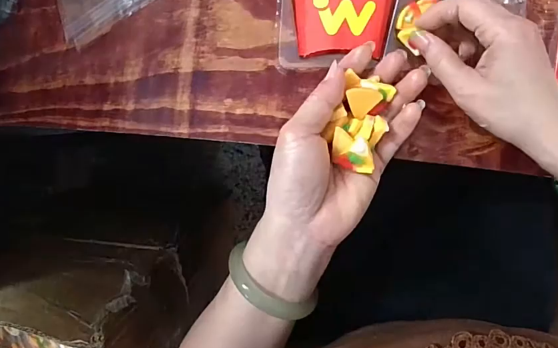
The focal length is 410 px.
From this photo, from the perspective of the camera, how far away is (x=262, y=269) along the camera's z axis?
0.902 ft

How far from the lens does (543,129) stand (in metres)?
0.22

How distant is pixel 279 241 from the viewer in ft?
0.86

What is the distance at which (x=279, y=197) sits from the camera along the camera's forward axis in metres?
0.26

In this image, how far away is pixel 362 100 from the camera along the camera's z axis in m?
0.27

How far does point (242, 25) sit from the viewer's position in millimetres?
315

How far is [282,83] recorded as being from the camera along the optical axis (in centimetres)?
32.0

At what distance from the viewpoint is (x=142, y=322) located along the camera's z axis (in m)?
0.41

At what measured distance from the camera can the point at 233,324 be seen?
29.4cm
